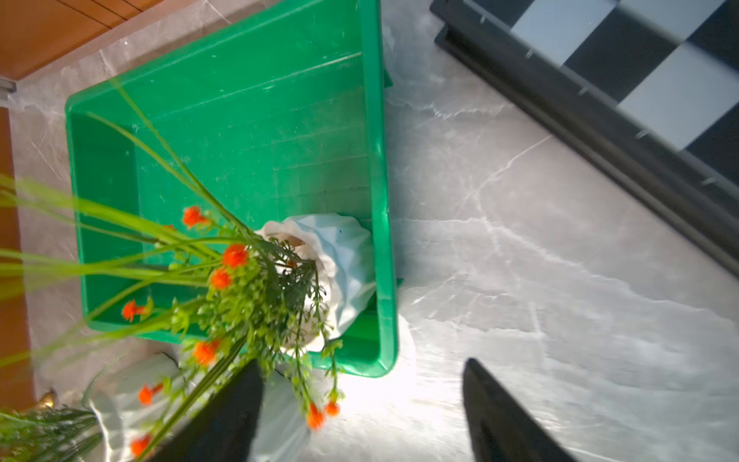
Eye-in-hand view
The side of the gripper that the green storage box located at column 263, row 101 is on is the left.
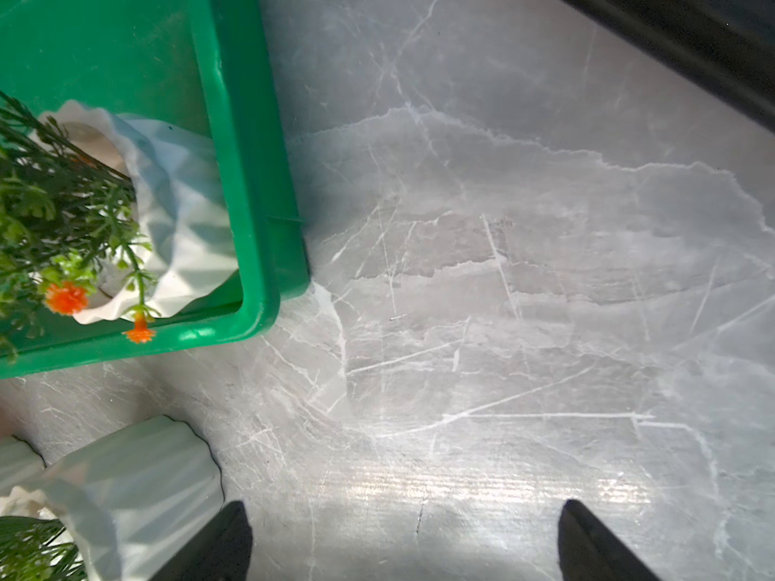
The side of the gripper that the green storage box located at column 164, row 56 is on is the left.
